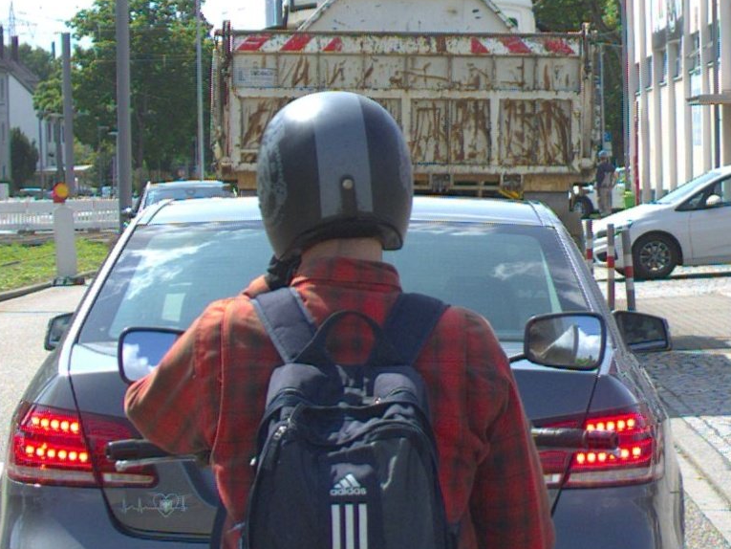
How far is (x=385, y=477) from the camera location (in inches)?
182

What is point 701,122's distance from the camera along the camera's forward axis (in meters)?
72.1

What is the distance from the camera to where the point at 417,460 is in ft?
15.2

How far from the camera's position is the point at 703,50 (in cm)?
7214

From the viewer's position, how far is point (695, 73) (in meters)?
76.4
